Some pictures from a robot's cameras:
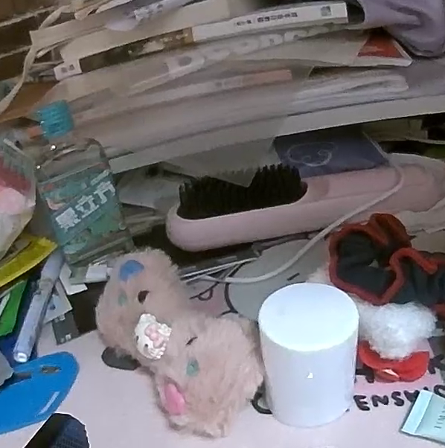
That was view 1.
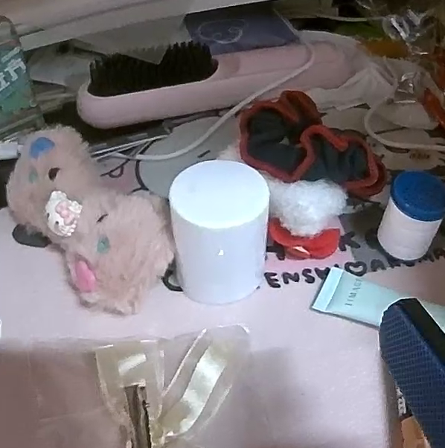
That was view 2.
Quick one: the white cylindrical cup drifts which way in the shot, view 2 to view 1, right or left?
right
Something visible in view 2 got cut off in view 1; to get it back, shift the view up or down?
down
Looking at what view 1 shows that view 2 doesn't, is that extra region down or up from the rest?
up
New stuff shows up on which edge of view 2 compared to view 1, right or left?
right
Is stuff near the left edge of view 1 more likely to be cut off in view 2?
yes
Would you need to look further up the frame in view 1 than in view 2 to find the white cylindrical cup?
no
